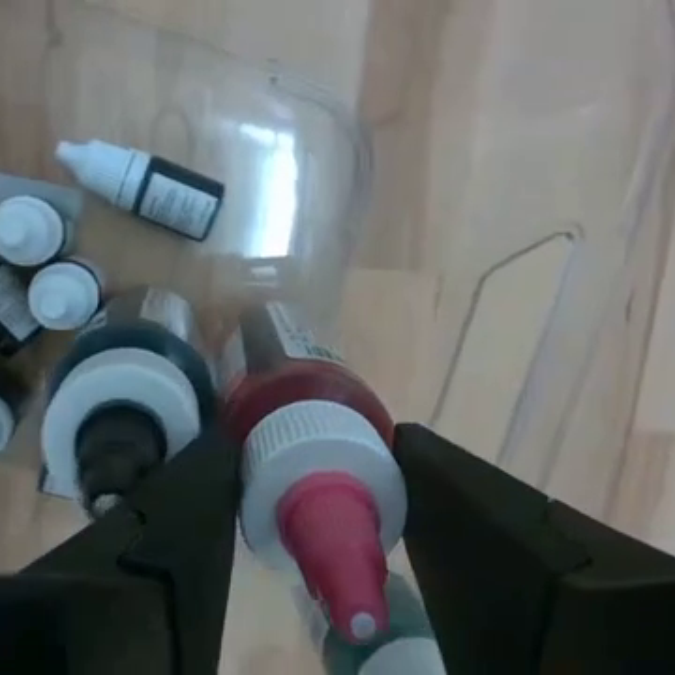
**Question:** With y measured downward from the top of the image, whose center has the lower y number, the small white-capped bottle seen at 27,225 or the red cap seen at 327,516?
a) the small white-capped bottle
b) the red cap
**Answer:** a

**Question:** When the small white-capped bottle seen at 27,225 is pulled away from the red cap seen at 327,516, which side of the small white-capped bottle seen at 27,225 goes first, right or left?
a) right
b) left
**Answer:** b

**Question:** If the image were flipped only top to bottom, which side of the small white-capped bottle seen at 27,225 would the red cap seen at 327,516 be on, left or right?
a) right
b) left
**Answer:** a

**Question:** Using a heat-style depth colormap where near is light and far is dark, would the red cap seen at 327,516 or the small white-capped bottle seen at 27,225 be the darker patch? Choose the small white-capped bottle seen at 27,225 or the red cap seen at 327,516.
a) the small white-capped bottle
b) the red cap
**Answer:** a

**Question:** In OpenGL-style texture coordinates with v = 0 at the bottom of the image, which has the greater v, the red cap seen at 327,516 or the small white-capped bottle seen at 27,225?
a) the small white-capped bottle
b) the red cap
**Answer:** a

